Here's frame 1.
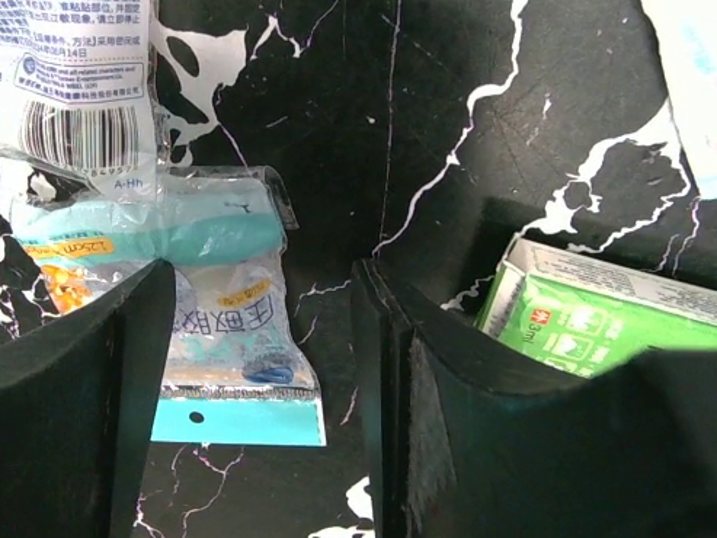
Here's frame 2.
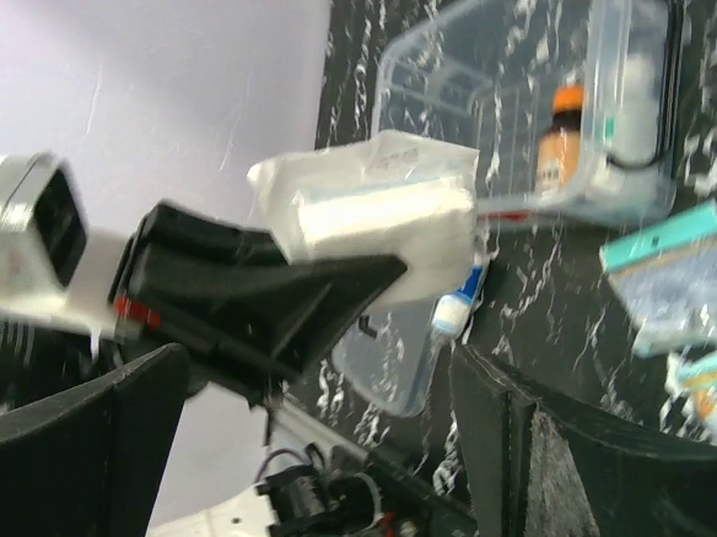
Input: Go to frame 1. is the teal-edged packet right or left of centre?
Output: left
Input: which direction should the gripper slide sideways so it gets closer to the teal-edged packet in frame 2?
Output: right
